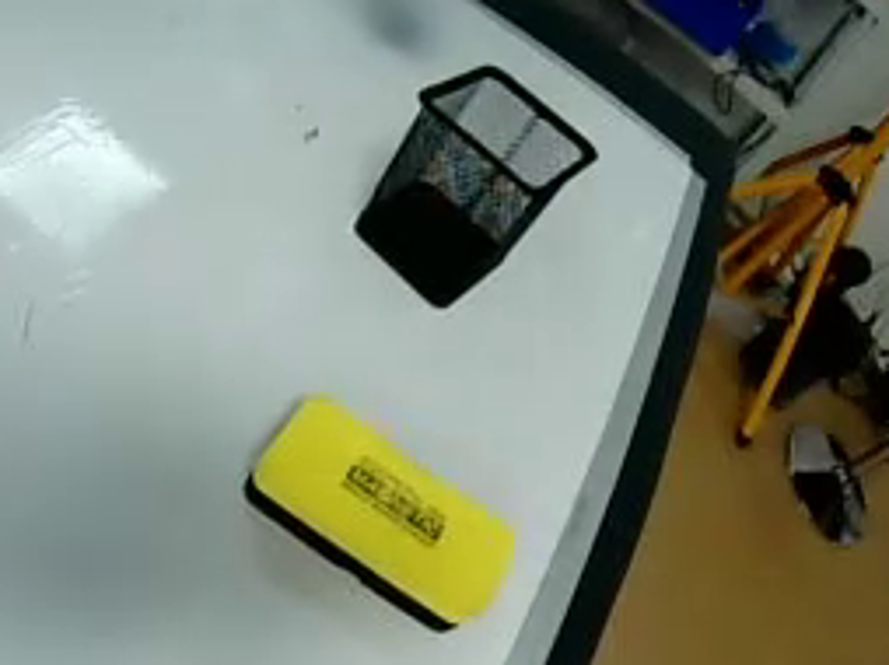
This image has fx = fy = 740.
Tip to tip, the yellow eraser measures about 109 mm.
